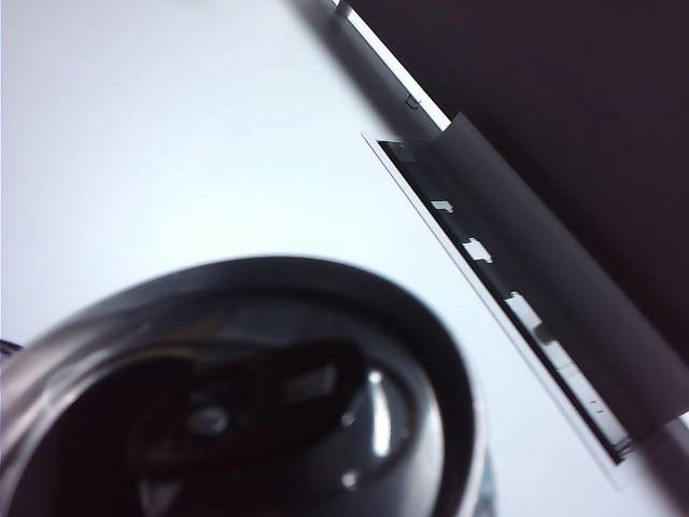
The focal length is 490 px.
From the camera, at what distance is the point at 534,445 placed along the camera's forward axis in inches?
13.38

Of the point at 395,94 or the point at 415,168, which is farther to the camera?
the point at 395,94

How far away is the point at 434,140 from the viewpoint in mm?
577

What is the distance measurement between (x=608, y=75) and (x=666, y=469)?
1.122 feet

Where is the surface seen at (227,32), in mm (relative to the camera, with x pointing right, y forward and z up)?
(-133, 534, 243)

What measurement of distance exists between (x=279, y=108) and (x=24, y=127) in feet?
0.744

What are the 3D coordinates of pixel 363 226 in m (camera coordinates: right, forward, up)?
(0.011, 0.414, 0.026)

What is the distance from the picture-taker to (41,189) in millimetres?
285

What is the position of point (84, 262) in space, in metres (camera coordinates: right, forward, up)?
(-0.144, 0.266, -0.003)

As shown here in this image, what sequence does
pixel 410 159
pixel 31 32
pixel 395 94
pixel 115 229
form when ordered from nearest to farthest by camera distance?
pixel 115 229
pixel 31 32
pixel 410 159
pixel 395 94

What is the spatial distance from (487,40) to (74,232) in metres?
0.464

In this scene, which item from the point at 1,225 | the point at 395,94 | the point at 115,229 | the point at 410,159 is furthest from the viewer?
the point at 395,94

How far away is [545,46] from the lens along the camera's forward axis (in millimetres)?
493

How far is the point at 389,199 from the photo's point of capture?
18.20 inches

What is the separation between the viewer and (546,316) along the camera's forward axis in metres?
0.454

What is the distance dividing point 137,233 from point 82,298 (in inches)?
2.29

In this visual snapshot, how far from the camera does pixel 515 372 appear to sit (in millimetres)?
383

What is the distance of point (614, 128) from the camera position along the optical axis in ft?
1.477

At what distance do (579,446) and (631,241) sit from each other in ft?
0.646

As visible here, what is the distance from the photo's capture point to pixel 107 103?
363mm

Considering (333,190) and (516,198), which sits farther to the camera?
(516,198)

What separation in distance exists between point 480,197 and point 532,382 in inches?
8.64

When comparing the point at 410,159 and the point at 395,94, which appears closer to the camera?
the point at 410,159
